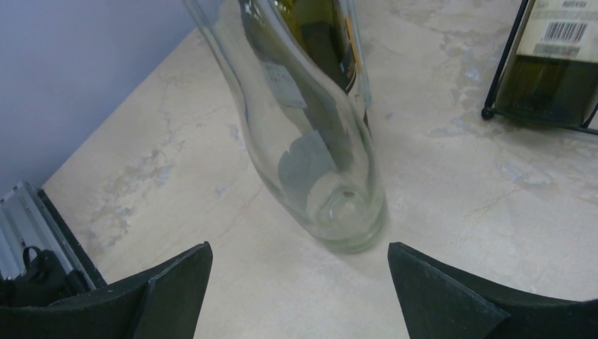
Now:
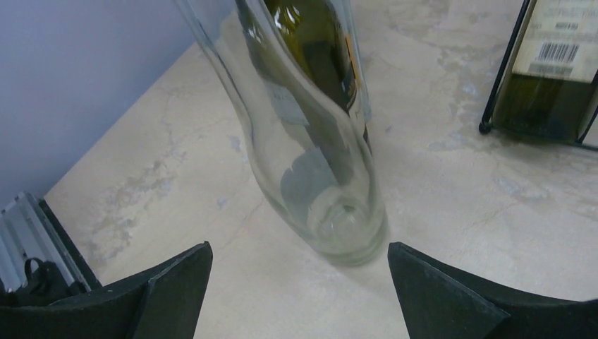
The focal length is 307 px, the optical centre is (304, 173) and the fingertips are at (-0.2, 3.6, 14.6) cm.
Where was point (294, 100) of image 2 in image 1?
[293, 80]
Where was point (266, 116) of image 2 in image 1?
[263, 99]
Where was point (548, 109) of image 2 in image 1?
[552, 94]
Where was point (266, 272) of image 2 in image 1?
[264, 259]
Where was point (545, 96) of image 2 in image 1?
[550, 80]
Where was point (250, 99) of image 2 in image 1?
[247, 81]
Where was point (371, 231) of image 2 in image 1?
[371, 217]
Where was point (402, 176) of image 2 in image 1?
[402, 162]
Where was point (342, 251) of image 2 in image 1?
[341, 237]
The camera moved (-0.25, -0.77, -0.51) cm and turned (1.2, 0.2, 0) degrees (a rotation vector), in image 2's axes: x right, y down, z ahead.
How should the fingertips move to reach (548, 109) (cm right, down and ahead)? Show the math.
In image 1: (552, 94)
Lens distortion: small
Corrected for the turn = (552, 94) rotated by (-1.2, -0.2, 0) degrees = (549, 101)
Disparity in y = 101 - 109 = -8 px, too small to triangulate
Depth by eye ≈ 25.9 cm
Right of the camera ≈ 20.9 cm
Down from the camera ≈ -5.4 cm
From the fingertips = (right, down, depth) - fingertips = (20.9, -5.4, 25.9) - (-0.2, 3.6, 14.6) = (21.1, -9.0, 11.3) cm
Would closing now pinch that exact spot? no
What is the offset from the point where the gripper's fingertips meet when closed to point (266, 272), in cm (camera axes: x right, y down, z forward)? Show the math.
In image 1: (264, 259)
Lens distortion: small
Corrected for the turn = (264, 259) rotated by (-1.2, -0.2, 0) degrees = (263, 266)
Disparity in y = 266 - 272 = -6 px, too small to triangulate
Depth by eye ≈ 33.8 cm
Right of the camera = (x - centre x) · depth / focal length = (266 - 304) · 33.8 / 307 = -4.2 cm
Down from the camera = (y - centre y) · depth / focal length = (272 - 173) · 33.8 / 307 = 10.9 cm
From the fingertips = (right, down, depth) - fingertips = (-4.2, 10.9, 33.8) - (-0.2, 3.6, 14.6) = (-4.0, 7.3, 19.2) cm
Would closing now pinch that exact spot? no
